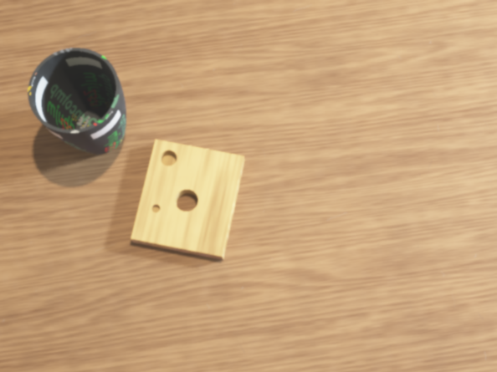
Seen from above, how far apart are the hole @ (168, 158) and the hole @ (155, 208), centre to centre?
about 0.038 m

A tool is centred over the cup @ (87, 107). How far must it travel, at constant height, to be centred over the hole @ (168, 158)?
about 0.058 m

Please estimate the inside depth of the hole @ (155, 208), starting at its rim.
about 0.005 m

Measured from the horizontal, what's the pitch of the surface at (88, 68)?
about 85°

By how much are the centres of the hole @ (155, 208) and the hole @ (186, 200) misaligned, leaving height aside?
about 0.022 m

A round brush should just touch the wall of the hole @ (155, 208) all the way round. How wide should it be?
about 0.006 m

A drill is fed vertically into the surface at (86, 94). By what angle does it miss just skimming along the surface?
about 11°

